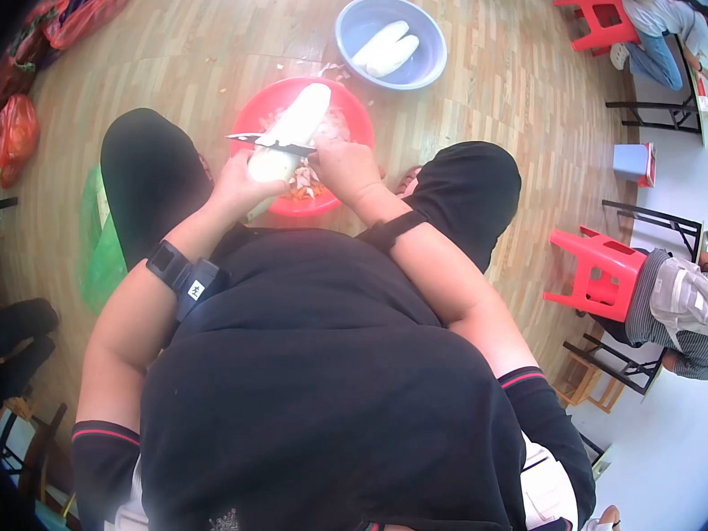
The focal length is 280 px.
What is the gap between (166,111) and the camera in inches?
20.20

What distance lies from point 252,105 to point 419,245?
1.555 ft

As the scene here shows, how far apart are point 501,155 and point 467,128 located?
0.52 meters

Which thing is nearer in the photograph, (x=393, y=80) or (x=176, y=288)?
(x=176, y=288)

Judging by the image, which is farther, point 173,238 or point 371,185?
point 371,185

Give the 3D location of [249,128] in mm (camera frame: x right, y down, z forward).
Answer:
(-241, -306, 540)

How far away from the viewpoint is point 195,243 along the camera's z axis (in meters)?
0.26

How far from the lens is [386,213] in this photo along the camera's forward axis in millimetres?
331

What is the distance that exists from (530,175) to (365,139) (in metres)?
0.72

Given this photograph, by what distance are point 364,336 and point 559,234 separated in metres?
1.19

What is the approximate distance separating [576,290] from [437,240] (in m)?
1.08

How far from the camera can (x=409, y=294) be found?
29.3 centimetres

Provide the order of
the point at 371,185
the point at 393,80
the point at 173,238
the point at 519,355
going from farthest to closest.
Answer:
the point at 393,80, the point at 371,185, the point at 173,238, the point at 519,355

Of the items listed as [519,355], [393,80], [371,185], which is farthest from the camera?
[393,80]

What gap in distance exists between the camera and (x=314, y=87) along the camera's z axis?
0.38 m

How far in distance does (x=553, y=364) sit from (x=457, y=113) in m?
1.63

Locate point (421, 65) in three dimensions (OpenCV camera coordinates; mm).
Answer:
(179, -562, 615)

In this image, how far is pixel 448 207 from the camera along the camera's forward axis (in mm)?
359

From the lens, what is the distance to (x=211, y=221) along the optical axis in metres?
0.27

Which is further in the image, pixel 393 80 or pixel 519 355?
pixel 393 80

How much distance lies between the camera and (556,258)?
3.530 feet

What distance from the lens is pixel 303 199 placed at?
653 millimetres

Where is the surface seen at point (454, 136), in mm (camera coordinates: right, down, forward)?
(308, -403, 759)
